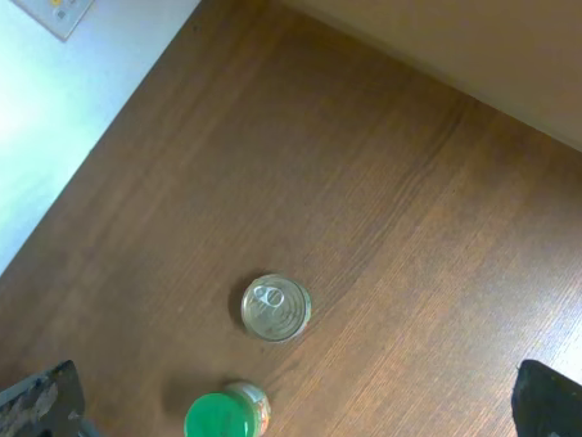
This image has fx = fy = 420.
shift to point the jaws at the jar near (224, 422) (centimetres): left 7.6, down 26.5
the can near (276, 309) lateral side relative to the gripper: left
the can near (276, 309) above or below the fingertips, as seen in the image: above
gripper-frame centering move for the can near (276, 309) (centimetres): left 2.9, down 20.3
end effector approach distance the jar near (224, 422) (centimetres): 21.6
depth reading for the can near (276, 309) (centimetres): 46.6
